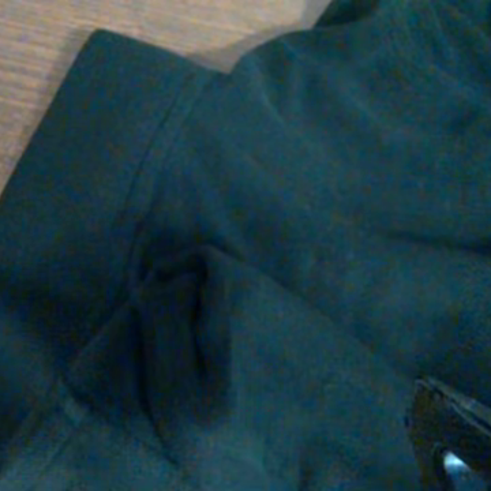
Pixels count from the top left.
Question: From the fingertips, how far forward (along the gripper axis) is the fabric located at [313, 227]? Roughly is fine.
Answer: Roughly 118 millimetres.

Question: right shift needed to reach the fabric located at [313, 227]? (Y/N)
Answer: Y.

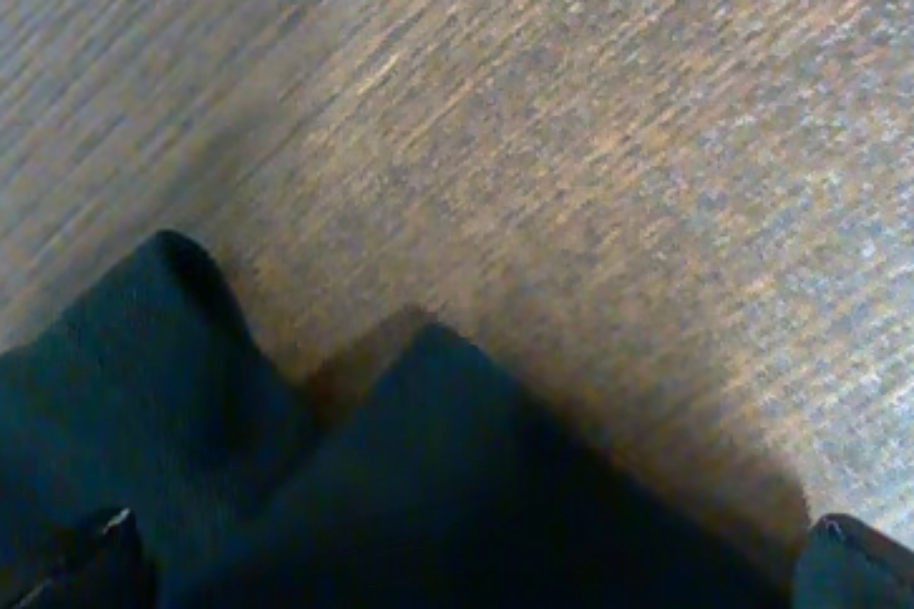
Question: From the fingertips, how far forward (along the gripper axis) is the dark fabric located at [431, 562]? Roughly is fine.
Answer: Roughly 7 millimetres.

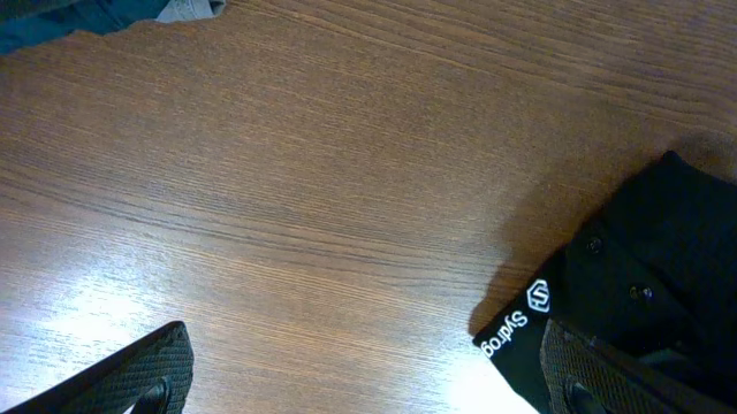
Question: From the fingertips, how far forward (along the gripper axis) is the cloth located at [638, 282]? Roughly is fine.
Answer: Roughly 124 millimetres.

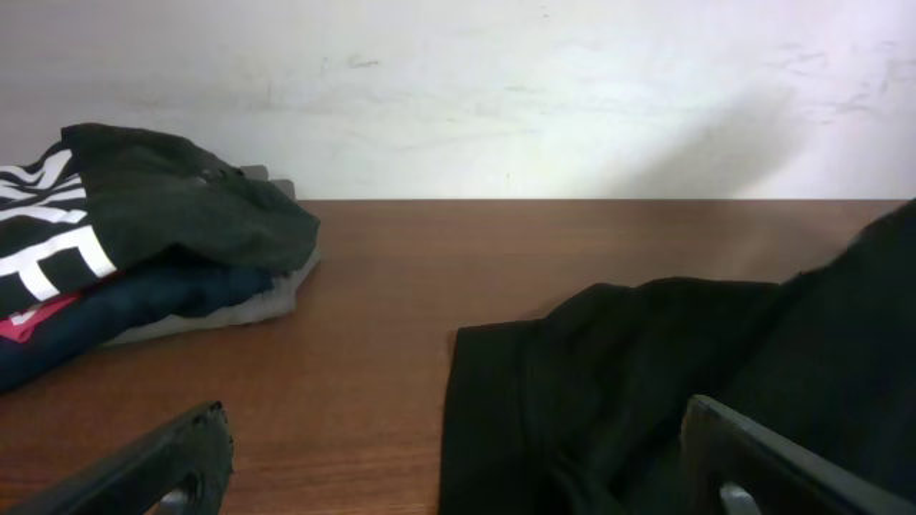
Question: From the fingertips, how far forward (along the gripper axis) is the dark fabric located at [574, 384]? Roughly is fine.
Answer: Roughly 199 millimetres.

